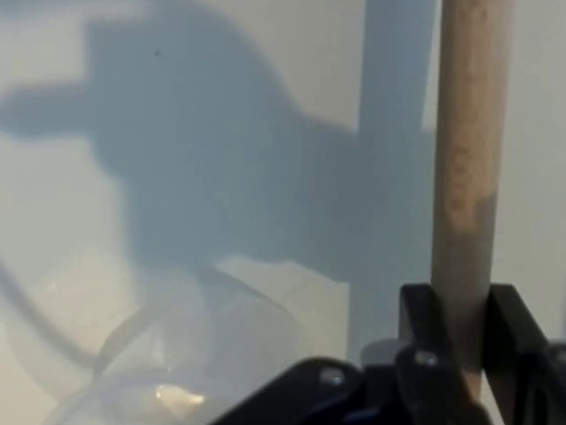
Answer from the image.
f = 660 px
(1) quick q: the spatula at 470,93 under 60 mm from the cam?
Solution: No.
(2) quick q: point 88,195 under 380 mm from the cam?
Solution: Yes.
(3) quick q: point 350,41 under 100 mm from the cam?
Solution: No.
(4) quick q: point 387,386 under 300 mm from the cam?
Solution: Yes.
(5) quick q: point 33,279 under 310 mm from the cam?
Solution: Yes.
